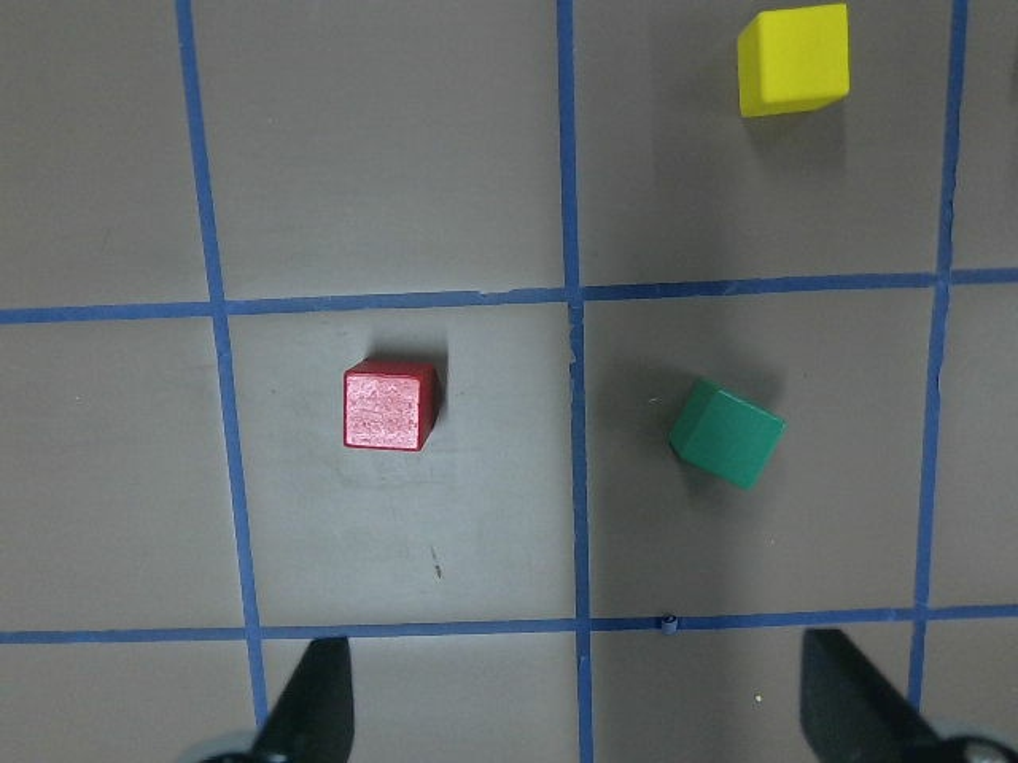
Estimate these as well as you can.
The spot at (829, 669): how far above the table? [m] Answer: 0.384
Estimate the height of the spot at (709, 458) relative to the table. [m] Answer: 0.044
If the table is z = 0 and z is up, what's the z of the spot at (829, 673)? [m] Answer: 0.384
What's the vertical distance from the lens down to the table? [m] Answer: 0.496
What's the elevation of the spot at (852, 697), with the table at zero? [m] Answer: 0.393
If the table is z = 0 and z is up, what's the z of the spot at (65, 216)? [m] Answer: 0.000
